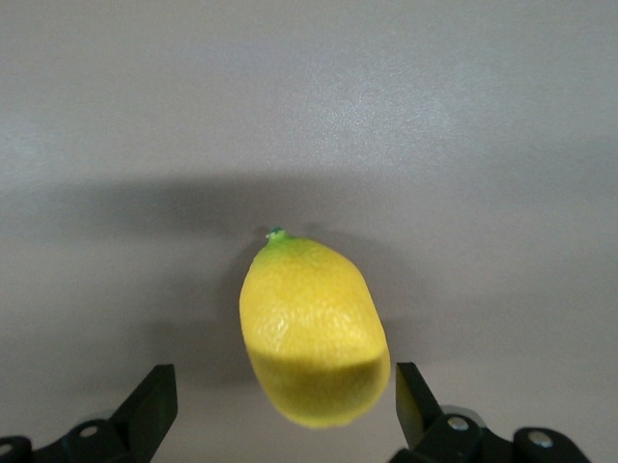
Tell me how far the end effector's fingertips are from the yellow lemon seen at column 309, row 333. Roughly 3.2 cm.
